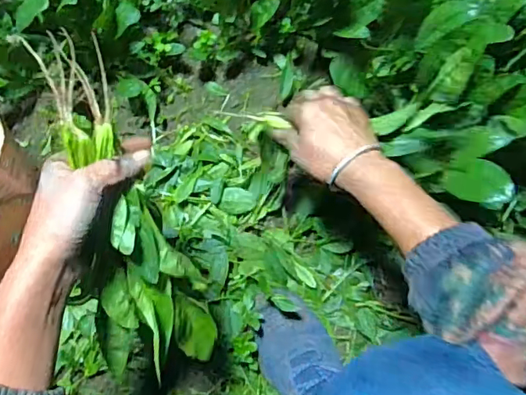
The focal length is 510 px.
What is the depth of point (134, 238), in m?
0.386
